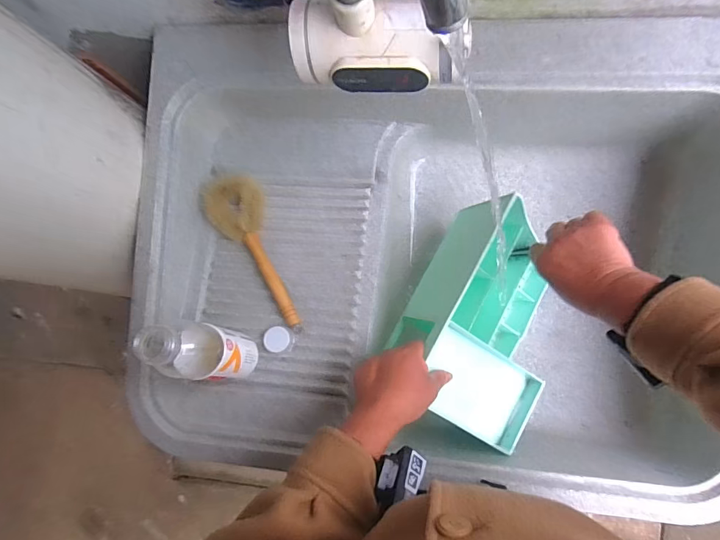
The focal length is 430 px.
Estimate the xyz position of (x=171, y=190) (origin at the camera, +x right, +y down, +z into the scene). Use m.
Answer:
(-0.259, -0.107, 0.636)

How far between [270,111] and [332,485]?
0.53 m

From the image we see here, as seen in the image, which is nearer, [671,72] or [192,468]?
[671,72]

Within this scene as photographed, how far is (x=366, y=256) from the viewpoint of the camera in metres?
0.62

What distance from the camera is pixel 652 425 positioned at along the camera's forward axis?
0.57 meters

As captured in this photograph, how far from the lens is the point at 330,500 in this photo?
1.129 feet

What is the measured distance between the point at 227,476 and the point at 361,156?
130.8 centimetres

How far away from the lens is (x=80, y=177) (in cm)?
55.6

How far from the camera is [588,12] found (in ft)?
1.66

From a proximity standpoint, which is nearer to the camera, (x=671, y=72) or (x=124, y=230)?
(x=671, y=72)

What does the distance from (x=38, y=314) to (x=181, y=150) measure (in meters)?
1.43

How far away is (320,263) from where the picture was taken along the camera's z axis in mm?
631

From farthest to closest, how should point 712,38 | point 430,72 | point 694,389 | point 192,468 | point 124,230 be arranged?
point 192,468 → point 124,230 → point 712,38 → point 430,72 → point 694,389

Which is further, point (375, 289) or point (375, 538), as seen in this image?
point (375, 289)

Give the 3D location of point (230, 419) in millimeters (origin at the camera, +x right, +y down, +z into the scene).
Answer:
(-174, 206, 584)

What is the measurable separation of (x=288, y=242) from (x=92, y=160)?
24.7 centimetres

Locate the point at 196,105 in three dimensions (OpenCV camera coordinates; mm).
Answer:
(-224, -226, 644)

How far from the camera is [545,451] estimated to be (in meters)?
0.55

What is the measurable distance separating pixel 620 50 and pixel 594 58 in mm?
29

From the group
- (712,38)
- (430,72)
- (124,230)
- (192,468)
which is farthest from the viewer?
(192,468)

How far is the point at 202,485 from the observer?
145.4cm

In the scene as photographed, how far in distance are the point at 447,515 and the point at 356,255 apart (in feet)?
1.35

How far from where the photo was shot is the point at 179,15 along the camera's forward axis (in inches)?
24.77
